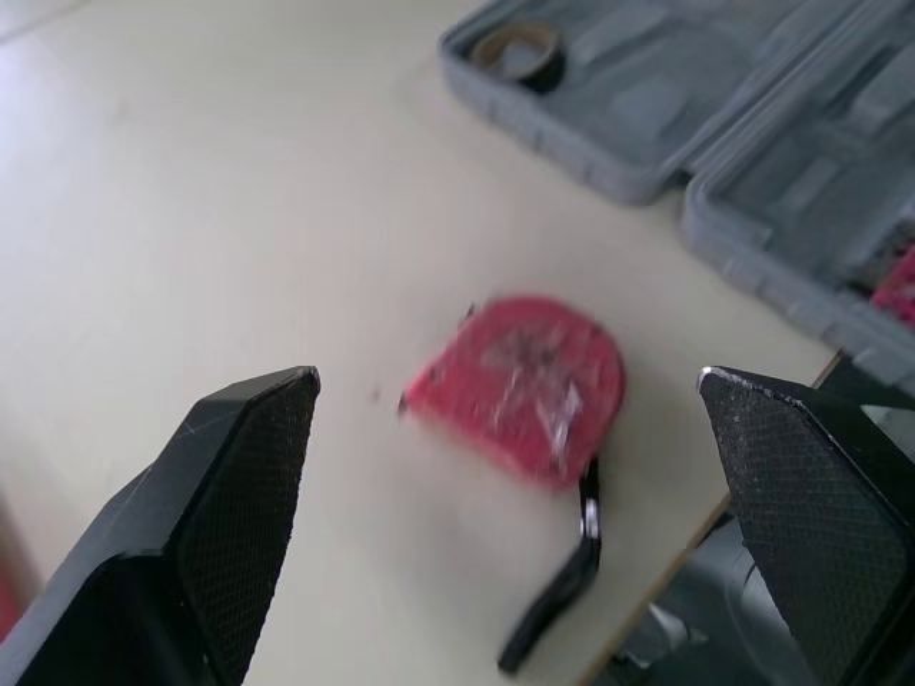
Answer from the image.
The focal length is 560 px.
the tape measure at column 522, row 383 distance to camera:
0.17 m.
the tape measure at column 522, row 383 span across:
0.05 m.
